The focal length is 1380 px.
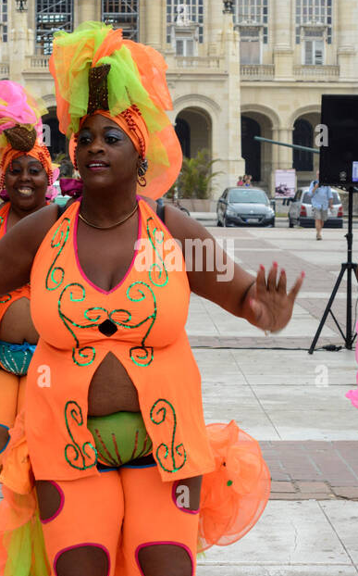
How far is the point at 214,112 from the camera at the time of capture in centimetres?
6726

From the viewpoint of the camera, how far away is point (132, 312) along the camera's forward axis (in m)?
3.68

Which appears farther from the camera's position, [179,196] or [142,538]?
[179,196]

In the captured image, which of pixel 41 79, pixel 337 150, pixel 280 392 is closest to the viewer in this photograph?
pixel 280 392

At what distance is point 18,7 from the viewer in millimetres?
70346

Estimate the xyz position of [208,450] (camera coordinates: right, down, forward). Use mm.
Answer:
(82, 451, 3814)

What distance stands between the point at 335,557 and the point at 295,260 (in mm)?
18096

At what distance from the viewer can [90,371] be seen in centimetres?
369

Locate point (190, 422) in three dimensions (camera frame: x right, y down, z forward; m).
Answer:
(0.03, 0.37, 3.76)

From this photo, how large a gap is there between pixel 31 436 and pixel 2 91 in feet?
7.51

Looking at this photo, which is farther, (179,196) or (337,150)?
(179,196)

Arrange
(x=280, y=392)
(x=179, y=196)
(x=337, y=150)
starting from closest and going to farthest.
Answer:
(x=280, y=392)
(x=337, y=150)
(x=179, y=196)

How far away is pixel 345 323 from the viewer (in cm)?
1400

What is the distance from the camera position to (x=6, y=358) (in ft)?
17.0

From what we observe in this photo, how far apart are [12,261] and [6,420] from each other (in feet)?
4.47

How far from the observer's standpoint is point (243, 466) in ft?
13.3

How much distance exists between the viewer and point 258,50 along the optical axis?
74.7 metres

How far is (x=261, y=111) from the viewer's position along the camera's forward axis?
2852 inches

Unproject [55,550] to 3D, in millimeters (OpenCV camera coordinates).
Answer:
(-333, 710, 3716)

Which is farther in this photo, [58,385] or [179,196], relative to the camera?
[179,196]

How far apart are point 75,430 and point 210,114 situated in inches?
2538

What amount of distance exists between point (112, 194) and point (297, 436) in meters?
4.78

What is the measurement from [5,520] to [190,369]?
26.0 inches
